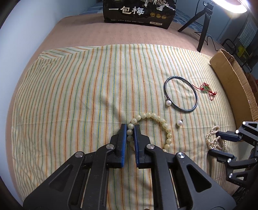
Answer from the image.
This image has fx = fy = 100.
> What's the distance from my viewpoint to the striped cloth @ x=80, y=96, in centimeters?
approx. 12.8 cm
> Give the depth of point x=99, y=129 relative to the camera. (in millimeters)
approx. 115 mm
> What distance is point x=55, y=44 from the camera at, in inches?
approx. 7.1 in
